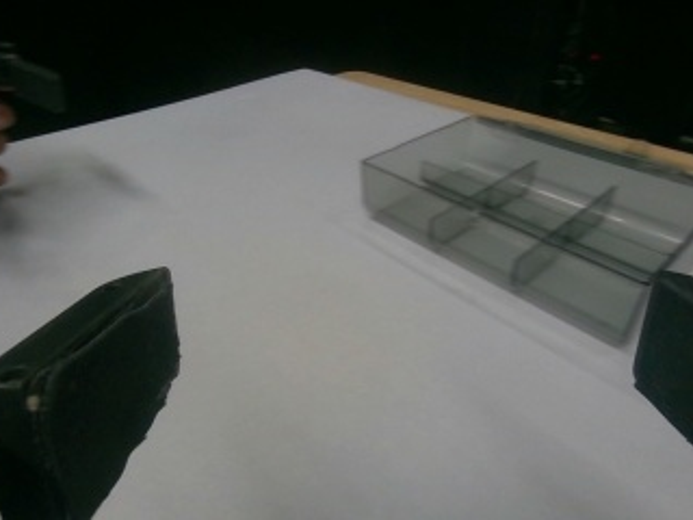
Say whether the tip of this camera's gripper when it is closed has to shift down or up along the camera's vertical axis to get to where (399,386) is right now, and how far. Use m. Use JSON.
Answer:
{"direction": "down", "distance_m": 0.052}

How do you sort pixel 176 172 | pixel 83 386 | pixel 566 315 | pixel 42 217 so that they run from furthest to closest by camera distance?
1. pixel 176 172
2. pixel 42 217
3. pixel 566 315
4. pixel 83 386

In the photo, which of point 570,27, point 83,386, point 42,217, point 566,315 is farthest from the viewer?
point 570,27

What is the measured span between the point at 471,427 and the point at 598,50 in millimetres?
1497

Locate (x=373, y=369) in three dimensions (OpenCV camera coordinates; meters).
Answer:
(0.013, 0.053, 0.227)

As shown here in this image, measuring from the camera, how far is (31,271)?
0.306 m

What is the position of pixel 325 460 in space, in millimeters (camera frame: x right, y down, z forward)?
(-8, 81, 190)

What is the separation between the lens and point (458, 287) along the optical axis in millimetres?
274

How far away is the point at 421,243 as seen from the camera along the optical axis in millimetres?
308

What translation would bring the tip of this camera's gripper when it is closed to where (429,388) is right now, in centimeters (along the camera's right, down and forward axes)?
(2.7, 5.3, 10.4)

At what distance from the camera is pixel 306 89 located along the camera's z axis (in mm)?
606

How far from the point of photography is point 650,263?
0.275m

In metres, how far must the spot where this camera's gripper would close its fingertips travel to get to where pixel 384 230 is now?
0.216

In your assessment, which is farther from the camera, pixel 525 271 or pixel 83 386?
pixel 525 271

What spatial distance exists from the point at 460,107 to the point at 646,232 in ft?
1.151

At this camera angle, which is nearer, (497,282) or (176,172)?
(497,282)

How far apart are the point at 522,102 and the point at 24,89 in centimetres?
150.7

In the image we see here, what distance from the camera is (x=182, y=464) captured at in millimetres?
192

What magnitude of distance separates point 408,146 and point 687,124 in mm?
1280

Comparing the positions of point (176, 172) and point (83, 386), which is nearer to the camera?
point (83, 386)

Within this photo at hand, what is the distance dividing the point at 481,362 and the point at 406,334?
4.1 cm

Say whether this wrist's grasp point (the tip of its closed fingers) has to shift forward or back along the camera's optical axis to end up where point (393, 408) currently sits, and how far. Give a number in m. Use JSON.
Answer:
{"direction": "forward", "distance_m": 0.097}

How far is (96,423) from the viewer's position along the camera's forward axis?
64mm

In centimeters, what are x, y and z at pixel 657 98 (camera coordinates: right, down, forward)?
(85.6, -44.5, 126.8)

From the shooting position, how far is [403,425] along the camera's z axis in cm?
20.1

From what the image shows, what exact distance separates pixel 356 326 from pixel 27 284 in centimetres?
20.9

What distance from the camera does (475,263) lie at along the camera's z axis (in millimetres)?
276
